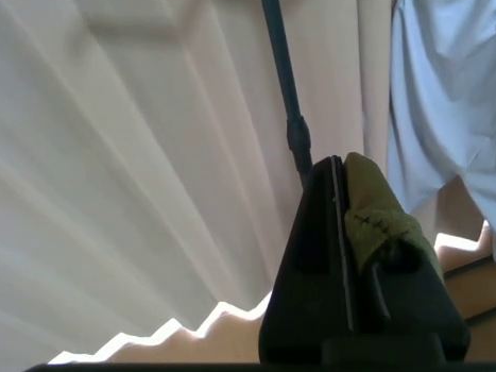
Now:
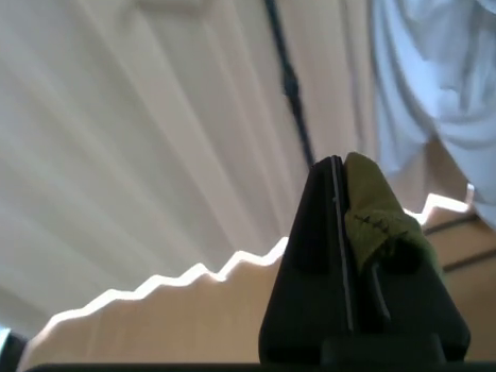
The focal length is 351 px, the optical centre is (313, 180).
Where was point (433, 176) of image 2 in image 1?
[445, 219]
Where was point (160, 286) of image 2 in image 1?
[127, 345]
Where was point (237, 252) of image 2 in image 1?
[220, 303]
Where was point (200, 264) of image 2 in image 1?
[173, 320]
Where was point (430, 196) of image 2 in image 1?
[439, 235]
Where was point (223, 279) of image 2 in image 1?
[203, 334]
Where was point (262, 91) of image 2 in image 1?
[256, 134]
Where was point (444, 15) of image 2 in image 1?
[485, 51]
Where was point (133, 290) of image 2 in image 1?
[93, 352]
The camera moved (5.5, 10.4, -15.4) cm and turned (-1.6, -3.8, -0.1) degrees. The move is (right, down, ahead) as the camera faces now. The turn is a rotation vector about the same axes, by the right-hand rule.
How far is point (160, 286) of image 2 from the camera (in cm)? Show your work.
Same point in image 1: (127, 345)
Lens distortion: small
Corrected for the turn = (127, 345) rotated by (1.6, 3.8, 0.1) degrees = (158, 328)
Parallax in y = 328 − 286 = 42 px
Pixels from centre = 328 − 180 = 148 px
Depth = (focal length × move down − pixels from centre × move ahead) / parallax = (351 × 10.4 − 148 × (-15.4)) / 42 = (3650.4 − (-2279.2)) / 42 = 5929.6 / 42 = 141.2 cm
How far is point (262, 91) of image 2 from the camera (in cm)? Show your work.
Same point in image 1: (256, 134)
Lens distortion: small
Corrected for the turn = (256, 134) rotated by (1.6, 3.8, 0.1) degrees = (280, 124)
Parallax in y = 124 − 91 = 33 px
Pixels from centre = 124 − 180 = -56 px
Depth = (focal length × move down − pixels from centre × move ahead) / parallax = (351 × 10.4 − (-56) × (-15.4)) / 33 = (3650.4 − 862.4) / 33 = 2788 / 33 = 84.5 cm
